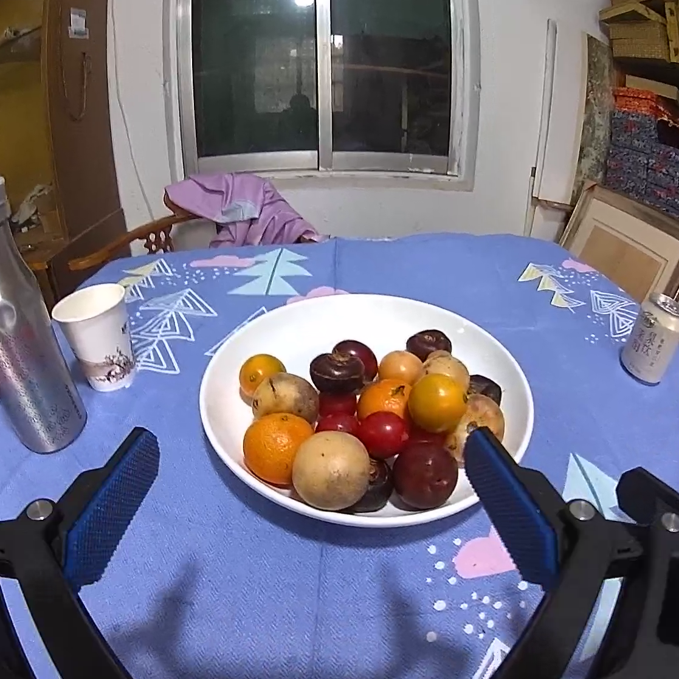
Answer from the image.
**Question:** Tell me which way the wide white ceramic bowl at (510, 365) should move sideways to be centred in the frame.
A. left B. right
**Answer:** A

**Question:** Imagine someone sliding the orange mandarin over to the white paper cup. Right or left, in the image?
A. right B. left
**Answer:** B

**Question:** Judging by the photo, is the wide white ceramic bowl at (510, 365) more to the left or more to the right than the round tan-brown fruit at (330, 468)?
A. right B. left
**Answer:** A

